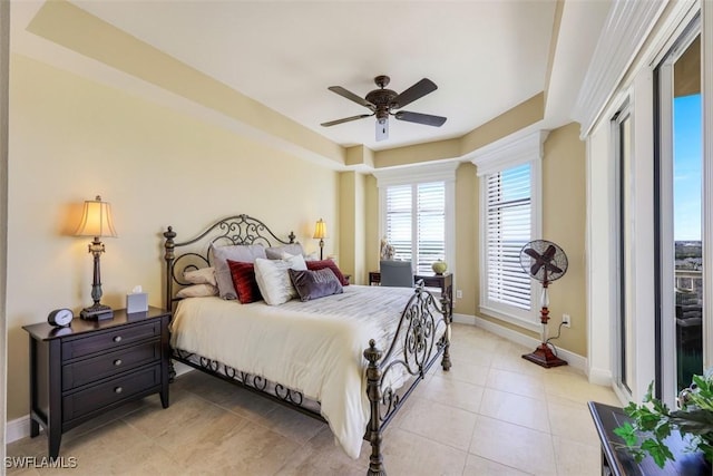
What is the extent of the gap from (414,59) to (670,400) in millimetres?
2819

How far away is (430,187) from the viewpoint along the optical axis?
197 inches

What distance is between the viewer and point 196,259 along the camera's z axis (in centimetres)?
305

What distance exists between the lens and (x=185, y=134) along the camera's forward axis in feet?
9.64

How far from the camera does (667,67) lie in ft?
5.41

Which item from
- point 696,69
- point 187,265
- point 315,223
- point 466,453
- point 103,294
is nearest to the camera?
point 696,69

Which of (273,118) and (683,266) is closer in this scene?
(683,266)

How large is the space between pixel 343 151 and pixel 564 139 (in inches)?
115

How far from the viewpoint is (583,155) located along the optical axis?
9.91 feet

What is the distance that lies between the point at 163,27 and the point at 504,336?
476 centimetres

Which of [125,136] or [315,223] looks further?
[315,223]

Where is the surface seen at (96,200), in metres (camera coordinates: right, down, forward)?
(-1.96, -0.28, 2.27)

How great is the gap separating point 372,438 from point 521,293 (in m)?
2.99

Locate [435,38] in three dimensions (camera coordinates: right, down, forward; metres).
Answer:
(0.59, -1.49, 2.25)

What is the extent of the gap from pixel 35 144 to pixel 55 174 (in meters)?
0.21

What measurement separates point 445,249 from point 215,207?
338 centimetres

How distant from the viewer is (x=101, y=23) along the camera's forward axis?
208 centimetres

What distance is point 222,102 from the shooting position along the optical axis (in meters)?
2.89

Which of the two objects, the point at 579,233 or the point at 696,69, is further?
the point at 579,233

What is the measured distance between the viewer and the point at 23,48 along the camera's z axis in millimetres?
1945

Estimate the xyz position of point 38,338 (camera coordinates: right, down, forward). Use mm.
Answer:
(-1884, 594, 1789)

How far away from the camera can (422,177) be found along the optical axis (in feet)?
16.4

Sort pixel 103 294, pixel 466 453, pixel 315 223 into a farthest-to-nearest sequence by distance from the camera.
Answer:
1. pixel 315 223
2. pixel 103 294
3. pixel 466 453
